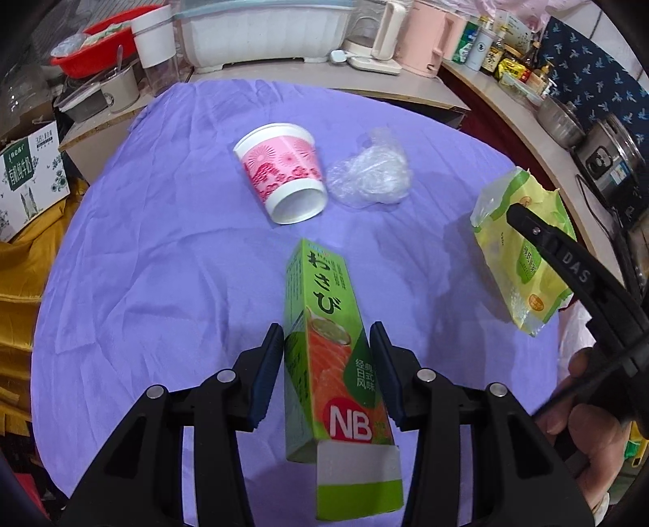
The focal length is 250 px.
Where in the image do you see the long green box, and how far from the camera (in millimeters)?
[329,365], 92 millimeters

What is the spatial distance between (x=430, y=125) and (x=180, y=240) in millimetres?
403

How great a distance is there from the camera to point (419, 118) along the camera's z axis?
351 mm

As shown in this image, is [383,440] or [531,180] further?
[531,180]

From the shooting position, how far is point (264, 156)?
0.20m

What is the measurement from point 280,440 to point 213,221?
196mm

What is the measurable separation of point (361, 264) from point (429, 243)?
0.273ft

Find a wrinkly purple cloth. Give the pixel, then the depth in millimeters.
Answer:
(142, 251), 190 millimeters

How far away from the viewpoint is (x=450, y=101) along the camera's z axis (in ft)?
1.60

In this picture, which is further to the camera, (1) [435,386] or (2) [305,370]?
(2) [305,370]

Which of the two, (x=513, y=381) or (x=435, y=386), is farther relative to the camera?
(x=513, y=381)

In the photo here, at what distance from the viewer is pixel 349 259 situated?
0.727 feet

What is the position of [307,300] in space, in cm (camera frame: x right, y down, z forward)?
(-0.9, 1.7, 11.6)

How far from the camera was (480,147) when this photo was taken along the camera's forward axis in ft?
1.18

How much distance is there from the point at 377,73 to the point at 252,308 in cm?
61.2

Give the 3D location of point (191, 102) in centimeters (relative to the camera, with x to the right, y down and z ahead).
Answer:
(-21.1, -25.3, 29.1)

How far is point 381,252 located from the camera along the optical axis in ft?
0.76

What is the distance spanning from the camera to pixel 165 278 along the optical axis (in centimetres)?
18.5

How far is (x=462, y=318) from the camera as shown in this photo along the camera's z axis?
8.50 inches

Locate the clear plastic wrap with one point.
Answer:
(369, 172)
